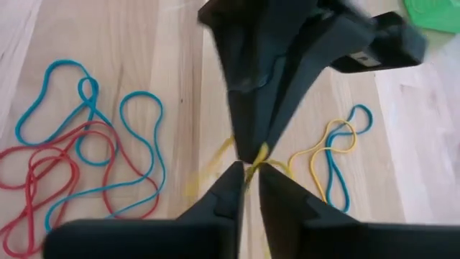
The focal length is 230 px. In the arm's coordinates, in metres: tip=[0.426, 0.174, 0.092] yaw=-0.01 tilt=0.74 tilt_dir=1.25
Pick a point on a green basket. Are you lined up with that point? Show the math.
Green basket: pixel (435, 14)
Spot straight below the gripper: (212, 189)
Error right in the image ≈ 0.327 m
Error up in the image ≈ 0.261 m
Image right, in the arm's axes = (cos(yaw), sin(yaw)) = (cos(-0.01), sin(-0.01)) = (1.000, -0.010)
Image up, in the arm's axes = (-sin(yaw), cos(yaw)) = (0.010, 1.000)
Move = error right × image right + error up × image up = 0.327 × (1.000, -0.010) + 0.261 × (0.010, 1.000) = (0.330, 0.258) m
New position = tip + move = (0.426, 0.174) + (0.330, 0.258) = (0.756, 0.432) m
Distance to move = √(0.330² + 0.258²) = 0.419 m
Lined up (within 0.02 m)? 0.419 ≥ 0.02, so no
